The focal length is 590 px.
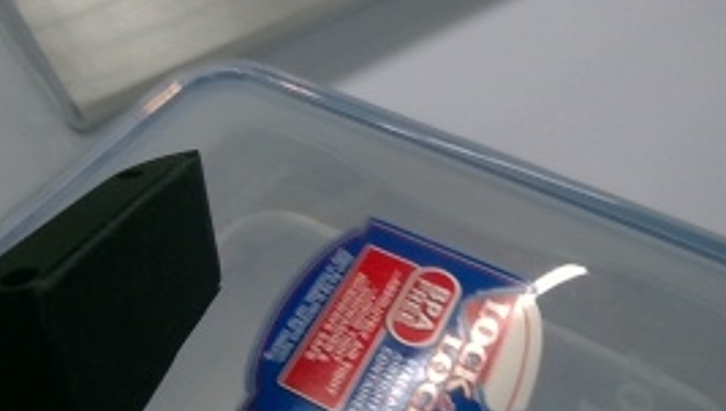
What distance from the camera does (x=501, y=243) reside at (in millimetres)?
217

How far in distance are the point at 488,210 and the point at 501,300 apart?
104mm

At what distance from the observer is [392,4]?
12.44 inches

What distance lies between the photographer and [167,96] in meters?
0.27

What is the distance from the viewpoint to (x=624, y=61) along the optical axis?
281mm

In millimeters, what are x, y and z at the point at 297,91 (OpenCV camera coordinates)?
(-29, -52, 276)

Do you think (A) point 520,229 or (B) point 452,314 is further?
(A) point 520,229

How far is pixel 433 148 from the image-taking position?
24.9 centimetres

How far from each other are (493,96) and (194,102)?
135 millimetres

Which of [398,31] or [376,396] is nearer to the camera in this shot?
[376,396]

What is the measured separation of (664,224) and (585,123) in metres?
0.06

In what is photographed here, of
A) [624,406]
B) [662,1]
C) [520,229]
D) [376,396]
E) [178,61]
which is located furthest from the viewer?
[662,1]

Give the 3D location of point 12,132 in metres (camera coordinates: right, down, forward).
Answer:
(-0.145, -0.031, 0.267)

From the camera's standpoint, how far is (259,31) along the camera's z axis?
0.928 ft

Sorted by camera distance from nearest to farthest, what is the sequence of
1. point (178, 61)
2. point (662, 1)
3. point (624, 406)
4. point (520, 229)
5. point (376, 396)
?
point (376, 396)
point (624, 406)
point (520, 229)
point (178, 61)
point (662, 1)

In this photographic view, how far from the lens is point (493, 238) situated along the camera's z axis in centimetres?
21.9

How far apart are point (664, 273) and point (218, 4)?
0.24m

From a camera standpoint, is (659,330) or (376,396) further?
(659,330)

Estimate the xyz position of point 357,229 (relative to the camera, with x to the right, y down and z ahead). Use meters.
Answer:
(-0.001, 0.006, 0.140)

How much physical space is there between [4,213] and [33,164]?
25 millimetres

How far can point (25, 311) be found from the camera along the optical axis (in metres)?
0.07

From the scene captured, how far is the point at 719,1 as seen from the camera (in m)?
0.31

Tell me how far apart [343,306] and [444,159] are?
0.13 m
